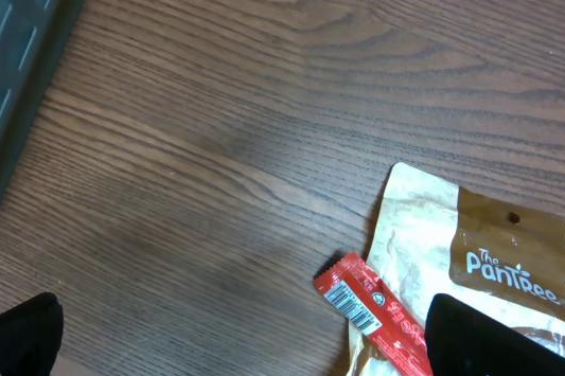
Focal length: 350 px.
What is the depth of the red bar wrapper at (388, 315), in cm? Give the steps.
Real size ~ 2.7 cm
Edge pixels: (368, 336), (400, 304)
Size in the image = sqrt((400 - 368)**2 + (336 - 304)**2) = 45 px
Depth = focal length * real size / size in the image = 350 * 2.7 / 45 = 21.0 cm
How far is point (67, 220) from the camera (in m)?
0.23
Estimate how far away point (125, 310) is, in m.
0.22
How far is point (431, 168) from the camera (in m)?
0.22
